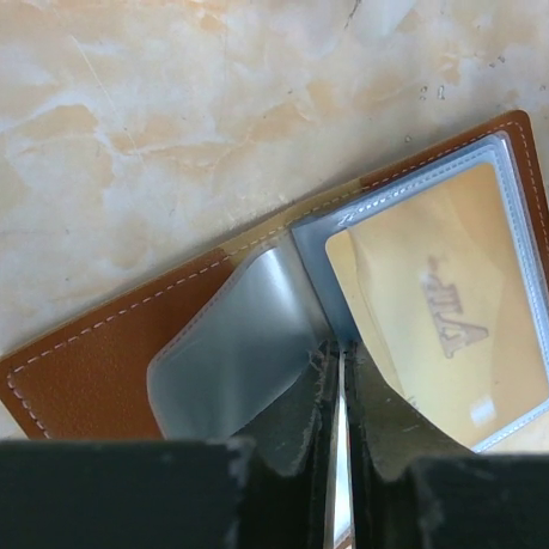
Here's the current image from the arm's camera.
Suppose a sheet of paper hides the photo's left half. Would most of the tan credit card near (426,260) be hidden?
no
If this image were projected onto a see-through screen, is the tan credit card near (426,260) on the left or right for viewers on the projector's side?
right
